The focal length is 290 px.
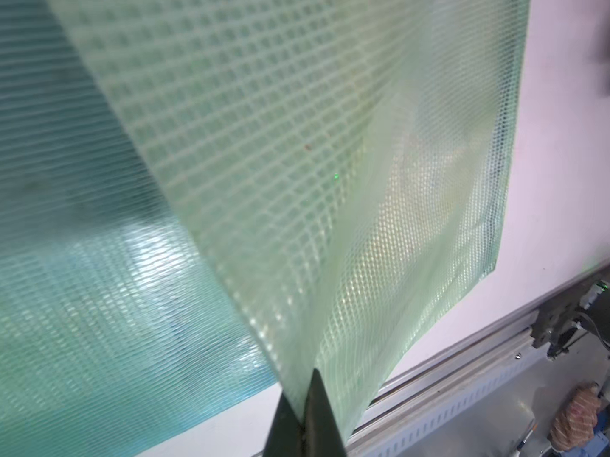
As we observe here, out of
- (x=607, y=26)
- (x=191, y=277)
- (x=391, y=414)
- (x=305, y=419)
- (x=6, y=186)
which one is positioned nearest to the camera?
(x=305, y=419)

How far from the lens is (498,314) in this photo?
0.323m

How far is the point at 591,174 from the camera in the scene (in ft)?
0.914

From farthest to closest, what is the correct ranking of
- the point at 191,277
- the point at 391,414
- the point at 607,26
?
the point at 391,414 > the point at 607,26 > the point at 191,277

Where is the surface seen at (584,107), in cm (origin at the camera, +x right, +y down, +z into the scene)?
(22.5, -9.1, 22.5)

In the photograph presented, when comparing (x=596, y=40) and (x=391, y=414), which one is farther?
(x=391, y=414)

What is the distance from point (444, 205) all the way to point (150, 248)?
0.594ft

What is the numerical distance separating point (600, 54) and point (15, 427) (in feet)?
1.352

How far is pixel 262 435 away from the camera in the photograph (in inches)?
8.74

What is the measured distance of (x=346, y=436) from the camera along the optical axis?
21.7 cm

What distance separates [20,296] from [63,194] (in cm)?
4.5

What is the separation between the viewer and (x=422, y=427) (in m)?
0.341

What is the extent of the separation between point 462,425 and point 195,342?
418mm

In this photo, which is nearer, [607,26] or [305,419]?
[305,419]

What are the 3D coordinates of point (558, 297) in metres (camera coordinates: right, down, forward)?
(0.328, 0.084, 0.367)

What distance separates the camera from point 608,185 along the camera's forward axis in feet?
0.999

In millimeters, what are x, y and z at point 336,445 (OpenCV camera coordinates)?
(7, 45, 65)

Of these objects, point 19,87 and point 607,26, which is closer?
point 19,87

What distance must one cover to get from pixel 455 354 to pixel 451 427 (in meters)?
0.144

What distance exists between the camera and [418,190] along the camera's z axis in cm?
17.6

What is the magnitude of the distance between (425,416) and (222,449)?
242 mm

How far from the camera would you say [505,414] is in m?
0.463

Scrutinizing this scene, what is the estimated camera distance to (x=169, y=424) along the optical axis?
0.574ft
